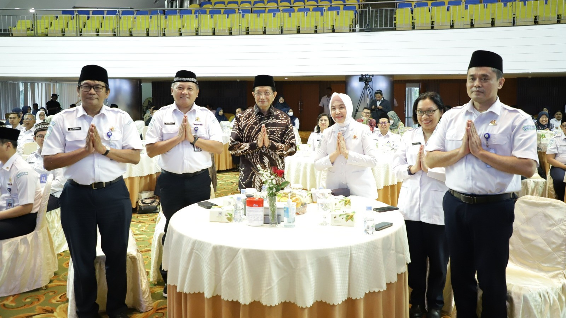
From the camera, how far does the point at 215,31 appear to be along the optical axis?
14.9m

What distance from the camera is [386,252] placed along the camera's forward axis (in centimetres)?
237

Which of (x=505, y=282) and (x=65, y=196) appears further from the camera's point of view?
(x=65, y=196)

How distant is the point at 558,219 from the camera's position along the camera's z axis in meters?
2.74

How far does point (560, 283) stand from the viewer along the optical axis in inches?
106

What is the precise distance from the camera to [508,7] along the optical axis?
13320mm

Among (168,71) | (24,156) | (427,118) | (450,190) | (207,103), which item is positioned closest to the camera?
(450,190)

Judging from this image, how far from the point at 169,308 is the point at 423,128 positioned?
2.18 meters

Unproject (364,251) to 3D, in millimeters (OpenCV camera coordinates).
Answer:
(423, 480, 2242)

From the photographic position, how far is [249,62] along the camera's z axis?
14.8m

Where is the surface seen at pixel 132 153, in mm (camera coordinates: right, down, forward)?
(-1062, -39, 3043)

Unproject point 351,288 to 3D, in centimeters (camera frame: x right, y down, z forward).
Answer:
(35, 66, 221)

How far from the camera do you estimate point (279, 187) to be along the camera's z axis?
2.56 meters

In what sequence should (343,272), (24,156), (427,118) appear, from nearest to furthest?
1. (343,272)
2. (427,118)
3. (24,156)

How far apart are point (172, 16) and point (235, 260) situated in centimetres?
1443

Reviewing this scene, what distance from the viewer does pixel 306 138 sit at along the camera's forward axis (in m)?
17.3

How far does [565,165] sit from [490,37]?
8.49m

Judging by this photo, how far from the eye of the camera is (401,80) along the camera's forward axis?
20.3 meters

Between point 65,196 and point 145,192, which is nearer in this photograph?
point 65,196

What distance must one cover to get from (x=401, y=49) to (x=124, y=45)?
30.8 feet

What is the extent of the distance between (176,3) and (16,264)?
63.5 ft

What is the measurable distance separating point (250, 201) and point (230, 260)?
0.48 metres

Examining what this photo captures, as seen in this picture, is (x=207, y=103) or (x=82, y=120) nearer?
(x=82, y=120)
